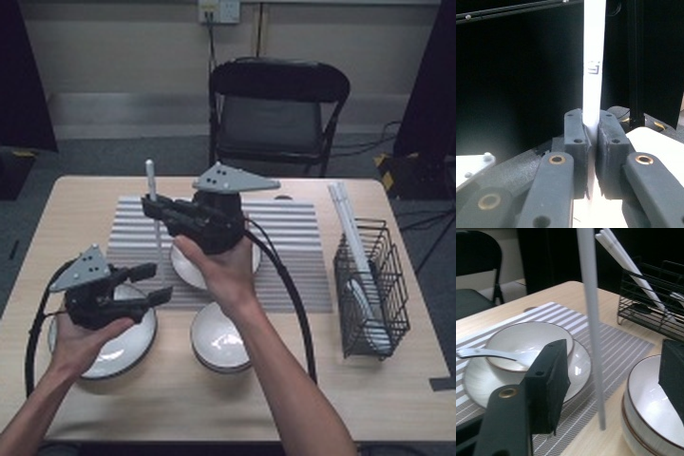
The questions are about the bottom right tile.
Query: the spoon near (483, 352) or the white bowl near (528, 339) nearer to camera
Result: spoon
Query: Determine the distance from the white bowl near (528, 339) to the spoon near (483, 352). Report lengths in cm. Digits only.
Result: 8.4
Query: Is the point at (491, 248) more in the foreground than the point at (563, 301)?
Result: No.
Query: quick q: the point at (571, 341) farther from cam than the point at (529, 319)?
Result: No.
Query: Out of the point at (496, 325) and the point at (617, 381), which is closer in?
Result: point at (617, 381)
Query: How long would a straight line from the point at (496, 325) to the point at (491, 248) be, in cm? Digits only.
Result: 54.3
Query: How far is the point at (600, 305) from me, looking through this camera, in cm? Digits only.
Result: 56.2
